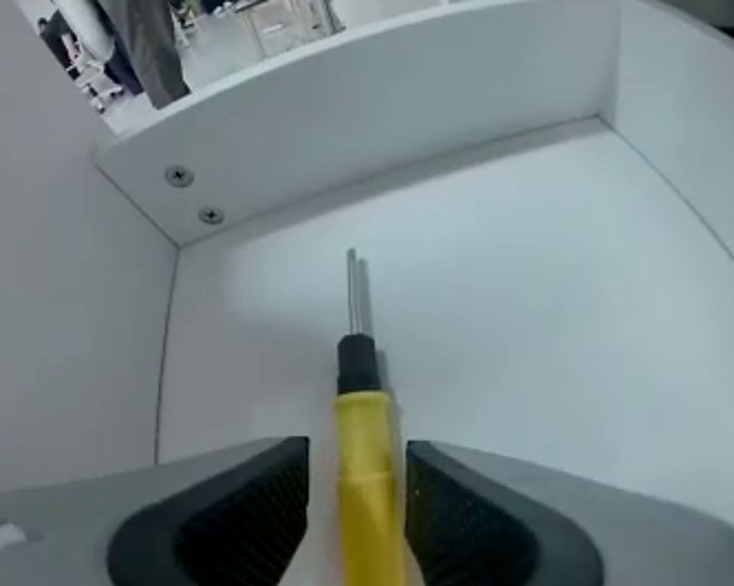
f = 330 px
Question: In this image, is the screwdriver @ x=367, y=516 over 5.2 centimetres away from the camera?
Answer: yes

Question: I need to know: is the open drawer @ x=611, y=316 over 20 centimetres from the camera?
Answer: no

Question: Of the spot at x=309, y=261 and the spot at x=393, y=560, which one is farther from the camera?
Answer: the spot at x=309, y=261

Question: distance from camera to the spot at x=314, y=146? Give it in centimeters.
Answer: 15.5 centimetres

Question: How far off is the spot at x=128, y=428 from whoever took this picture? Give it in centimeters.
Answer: 13.0 centimetres

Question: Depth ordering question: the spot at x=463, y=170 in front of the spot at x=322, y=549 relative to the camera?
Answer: no

